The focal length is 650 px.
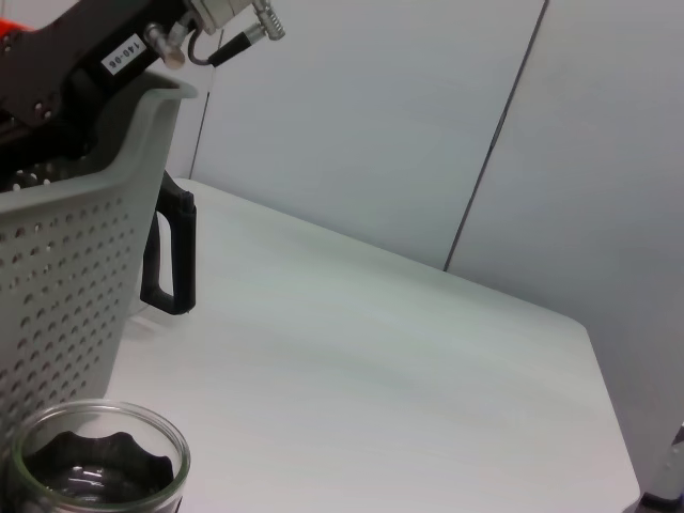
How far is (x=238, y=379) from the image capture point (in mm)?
459

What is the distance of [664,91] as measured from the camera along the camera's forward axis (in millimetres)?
772

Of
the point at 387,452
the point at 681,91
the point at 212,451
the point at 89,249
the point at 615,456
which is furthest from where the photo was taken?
the point at 681,91

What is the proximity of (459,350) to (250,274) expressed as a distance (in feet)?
0.720

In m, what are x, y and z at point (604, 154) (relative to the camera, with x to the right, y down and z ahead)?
(0.329, -0.130, 0.803)

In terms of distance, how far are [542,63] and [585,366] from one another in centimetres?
36.4

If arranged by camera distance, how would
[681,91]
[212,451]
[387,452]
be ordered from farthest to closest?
1. [681,91]
2. [387,452]
3. [212,451]

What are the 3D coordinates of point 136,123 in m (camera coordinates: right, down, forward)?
(-0.088, -0.061, 0.289)

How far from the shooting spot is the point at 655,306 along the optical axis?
0.831 m

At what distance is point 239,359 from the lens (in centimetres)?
48.6

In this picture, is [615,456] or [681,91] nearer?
[615,456]

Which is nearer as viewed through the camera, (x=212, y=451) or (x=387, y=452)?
(x=212, y=451)

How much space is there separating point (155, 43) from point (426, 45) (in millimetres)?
571

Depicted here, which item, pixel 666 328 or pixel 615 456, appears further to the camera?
pixel 666 328

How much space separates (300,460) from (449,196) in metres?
0.535

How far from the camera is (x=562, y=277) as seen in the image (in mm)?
849

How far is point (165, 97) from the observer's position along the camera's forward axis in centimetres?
29.7

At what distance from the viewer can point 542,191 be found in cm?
82.9

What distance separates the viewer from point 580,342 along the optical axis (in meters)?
0.764

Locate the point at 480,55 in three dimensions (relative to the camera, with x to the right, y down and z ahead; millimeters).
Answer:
(179, -254, 806)

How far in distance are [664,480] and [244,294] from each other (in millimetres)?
1250

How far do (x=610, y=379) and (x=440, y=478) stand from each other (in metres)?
0.535

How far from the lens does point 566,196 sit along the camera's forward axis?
0.824 meters
